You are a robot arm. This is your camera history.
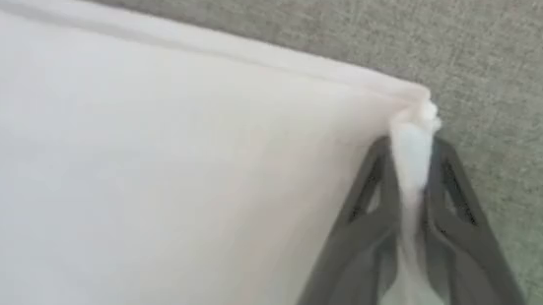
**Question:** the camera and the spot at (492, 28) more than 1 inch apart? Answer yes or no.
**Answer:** yes

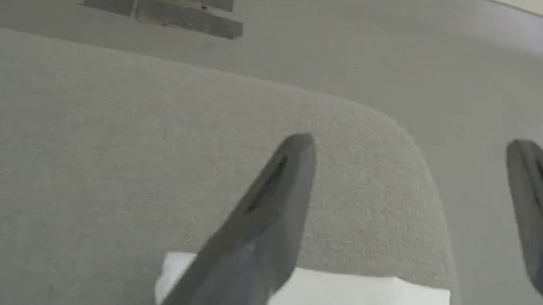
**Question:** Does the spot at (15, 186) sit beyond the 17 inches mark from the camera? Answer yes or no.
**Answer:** no

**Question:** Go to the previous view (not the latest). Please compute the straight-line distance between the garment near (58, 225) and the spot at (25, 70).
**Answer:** Roughly 1.2 inches.

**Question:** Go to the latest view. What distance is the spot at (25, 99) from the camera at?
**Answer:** The camera is 14.5 inches from the spot at (25, 99).

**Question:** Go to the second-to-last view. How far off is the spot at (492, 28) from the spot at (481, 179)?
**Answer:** I'd say 1.2 inches.

